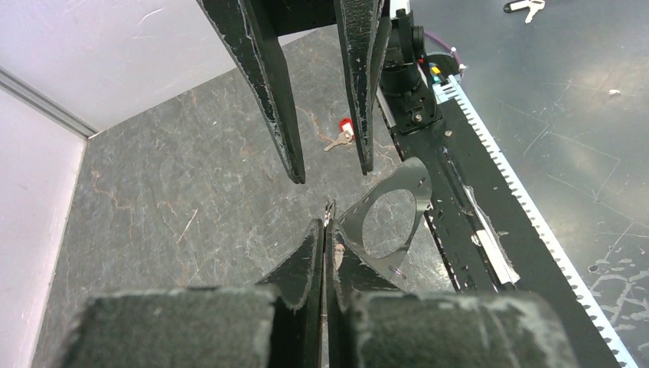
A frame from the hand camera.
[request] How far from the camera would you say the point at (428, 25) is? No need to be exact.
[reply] 63 cm.
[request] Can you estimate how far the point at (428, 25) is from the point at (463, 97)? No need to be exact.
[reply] 20 cm.
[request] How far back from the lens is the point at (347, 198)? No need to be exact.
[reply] 51 cm.
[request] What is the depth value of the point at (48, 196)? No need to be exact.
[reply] 72 cm.
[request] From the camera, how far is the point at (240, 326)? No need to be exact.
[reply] 3 cm.
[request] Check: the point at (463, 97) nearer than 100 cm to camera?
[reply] Yes.
